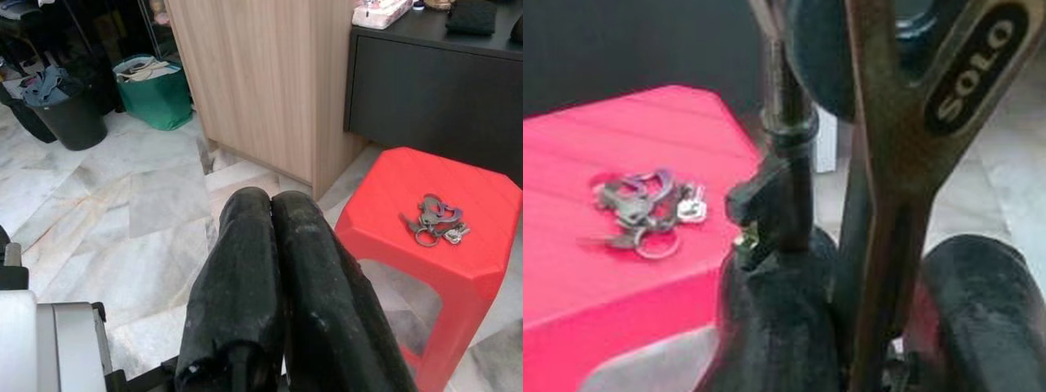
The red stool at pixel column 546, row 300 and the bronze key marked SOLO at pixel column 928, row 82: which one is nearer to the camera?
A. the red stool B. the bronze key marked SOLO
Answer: B. the bronze key marked SOLO
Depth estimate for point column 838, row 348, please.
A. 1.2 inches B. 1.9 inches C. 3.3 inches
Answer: C. 3.3 inches
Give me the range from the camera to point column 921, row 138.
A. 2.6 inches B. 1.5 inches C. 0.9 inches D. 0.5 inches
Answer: A. 2.6 inches
